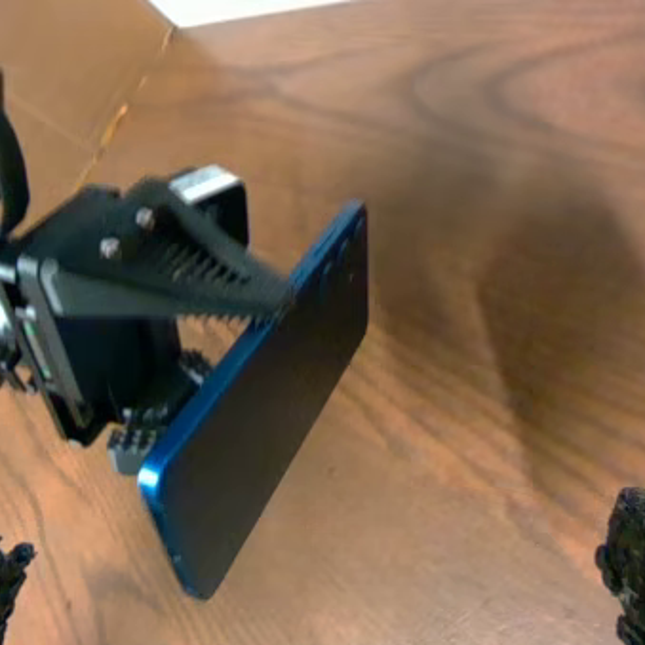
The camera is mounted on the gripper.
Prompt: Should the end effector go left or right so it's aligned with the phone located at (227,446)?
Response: From what I can see, left.

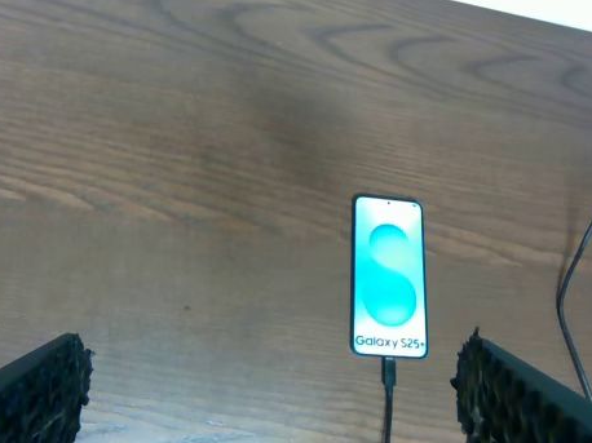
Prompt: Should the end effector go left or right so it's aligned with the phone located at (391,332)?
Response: From what I can see, right.

